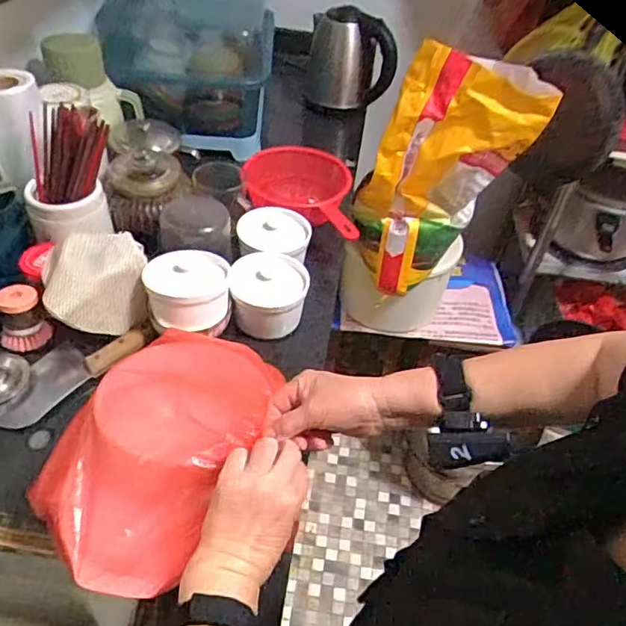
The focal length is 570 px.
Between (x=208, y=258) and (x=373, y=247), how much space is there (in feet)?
1.598

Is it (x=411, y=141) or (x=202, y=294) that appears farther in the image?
(x=411, y=141)

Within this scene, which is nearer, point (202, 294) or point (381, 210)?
point (202, 294)

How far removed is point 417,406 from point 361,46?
92.6 centimetres

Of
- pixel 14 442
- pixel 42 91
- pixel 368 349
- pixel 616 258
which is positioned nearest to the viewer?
pixel 14 442

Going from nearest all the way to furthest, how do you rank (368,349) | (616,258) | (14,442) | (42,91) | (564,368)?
1. (564,368)
2. (14,442)
3. (42,91)
4. (616,258)
5. (368,349)

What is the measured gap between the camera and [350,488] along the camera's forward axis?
4.880 feet

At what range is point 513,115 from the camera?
0.956 m

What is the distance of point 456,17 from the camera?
1.333 meters

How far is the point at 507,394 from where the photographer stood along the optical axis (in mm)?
500

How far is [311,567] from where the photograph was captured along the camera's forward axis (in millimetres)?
1340

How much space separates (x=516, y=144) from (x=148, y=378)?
77.2 cm

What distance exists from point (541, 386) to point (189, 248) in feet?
1.616

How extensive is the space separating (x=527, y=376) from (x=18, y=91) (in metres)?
0.711

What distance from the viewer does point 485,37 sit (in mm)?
1348

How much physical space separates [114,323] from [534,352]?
521 mm

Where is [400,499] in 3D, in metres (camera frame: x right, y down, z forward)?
(0.224, 0.480, 1.465)

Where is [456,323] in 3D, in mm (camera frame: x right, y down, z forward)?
(354, 25, 1401)

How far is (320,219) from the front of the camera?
899mm

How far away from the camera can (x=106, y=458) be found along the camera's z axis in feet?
1.708

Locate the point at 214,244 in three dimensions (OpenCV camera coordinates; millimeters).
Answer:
(-140, -96, 803)

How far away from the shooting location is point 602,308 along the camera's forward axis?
151.6 centimetres

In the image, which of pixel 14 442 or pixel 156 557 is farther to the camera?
pixel 14 442
